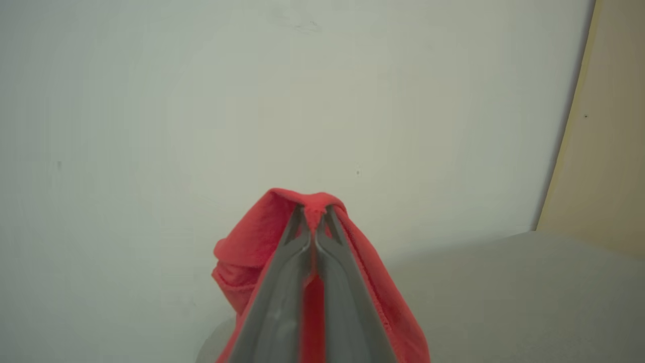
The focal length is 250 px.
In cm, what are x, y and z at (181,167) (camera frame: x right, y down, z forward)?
(-25.8, -5.1, 43.8)

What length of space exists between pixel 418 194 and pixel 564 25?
1.917 ft

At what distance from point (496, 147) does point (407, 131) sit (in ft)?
1.034

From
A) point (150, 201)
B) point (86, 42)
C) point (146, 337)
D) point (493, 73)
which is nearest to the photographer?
point (86, 42)

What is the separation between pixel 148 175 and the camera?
1.391 ft

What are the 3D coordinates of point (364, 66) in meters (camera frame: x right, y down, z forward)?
(0.080, -0.258, 0.488)

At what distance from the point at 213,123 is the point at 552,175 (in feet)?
3.226

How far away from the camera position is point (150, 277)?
47.5 centimetres

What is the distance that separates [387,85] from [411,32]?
0.369ft

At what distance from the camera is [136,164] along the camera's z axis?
0.412 metres

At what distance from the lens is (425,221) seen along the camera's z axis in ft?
2.238

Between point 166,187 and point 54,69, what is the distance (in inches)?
9.00

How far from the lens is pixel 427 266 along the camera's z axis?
0.525 metres

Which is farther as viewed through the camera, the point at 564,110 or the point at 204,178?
the point at 564,110

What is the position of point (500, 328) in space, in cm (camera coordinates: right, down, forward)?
(26.4, 20.1, 35.3)

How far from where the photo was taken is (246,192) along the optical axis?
492 millimetres

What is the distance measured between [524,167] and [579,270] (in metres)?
0.383

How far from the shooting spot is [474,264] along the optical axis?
0.524 metres

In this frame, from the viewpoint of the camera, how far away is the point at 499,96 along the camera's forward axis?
0.625m

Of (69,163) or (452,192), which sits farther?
(452,192)

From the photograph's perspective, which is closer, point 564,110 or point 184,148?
point 184,148

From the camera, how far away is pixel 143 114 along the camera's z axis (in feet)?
1.294

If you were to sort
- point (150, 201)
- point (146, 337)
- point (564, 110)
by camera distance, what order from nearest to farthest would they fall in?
point (150, 201) → point (146, 337) → point (564, 110)
